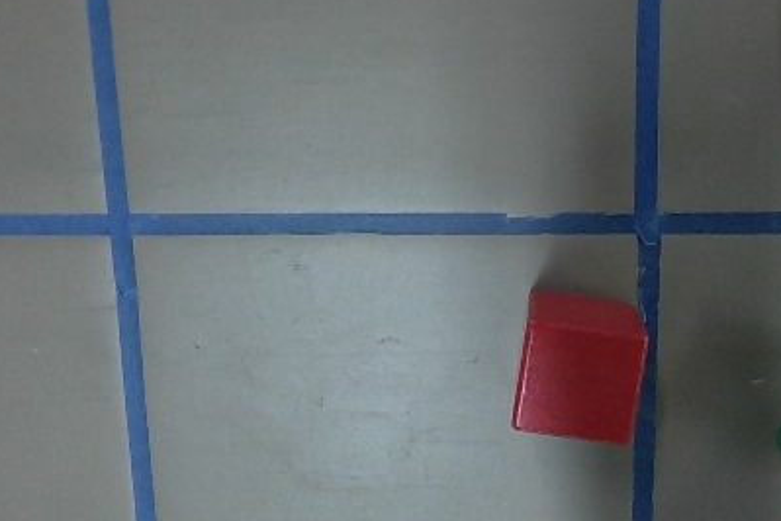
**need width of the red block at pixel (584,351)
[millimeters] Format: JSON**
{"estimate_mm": 51}

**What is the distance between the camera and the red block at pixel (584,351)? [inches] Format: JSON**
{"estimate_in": 14}

